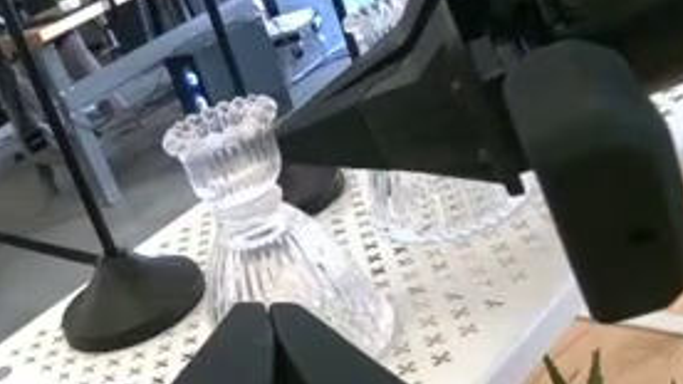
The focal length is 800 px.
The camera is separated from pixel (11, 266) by 320 centimeters.
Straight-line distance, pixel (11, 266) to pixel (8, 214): 62 centimeters.
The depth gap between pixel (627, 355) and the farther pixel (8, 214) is 322 centimeters.
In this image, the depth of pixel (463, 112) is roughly 26 centimeters.
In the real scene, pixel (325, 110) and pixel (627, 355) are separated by 32 centimeters, point to point.
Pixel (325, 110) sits 28 centimeters from the camera.
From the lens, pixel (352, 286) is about 30 centimeters away.
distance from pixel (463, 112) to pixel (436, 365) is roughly 8 centimeters
